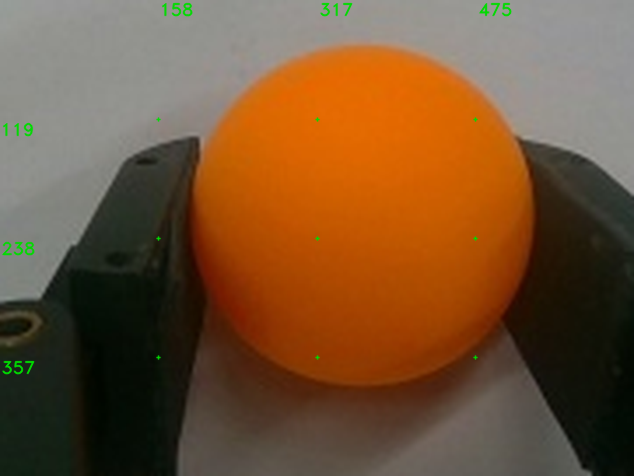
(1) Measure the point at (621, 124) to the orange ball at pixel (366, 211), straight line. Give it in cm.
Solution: 6.7 centimeters
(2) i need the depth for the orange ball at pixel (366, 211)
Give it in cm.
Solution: 7.9 centimeters
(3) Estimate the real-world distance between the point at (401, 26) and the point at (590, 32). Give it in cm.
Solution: 3.3 centimeters
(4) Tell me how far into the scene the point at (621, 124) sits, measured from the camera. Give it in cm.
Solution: 12.6 centimeters
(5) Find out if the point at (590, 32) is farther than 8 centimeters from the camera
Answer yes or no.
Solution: yes
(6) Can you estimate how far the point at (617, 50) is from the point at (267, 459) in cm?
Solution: 9.0 centimeters
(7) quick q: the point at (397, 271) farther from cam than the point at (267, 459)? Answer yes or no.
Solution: no
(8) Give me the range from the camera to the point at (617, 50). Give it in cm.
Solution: 13.2 centimeters
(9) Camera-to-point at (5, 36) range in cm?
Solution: 12.6 centimeters
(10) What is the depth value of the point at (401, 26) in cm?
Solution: 13.2 centimeters
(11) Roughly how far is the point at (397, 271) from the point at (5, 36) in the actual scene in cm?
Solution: 8.7 centimeters
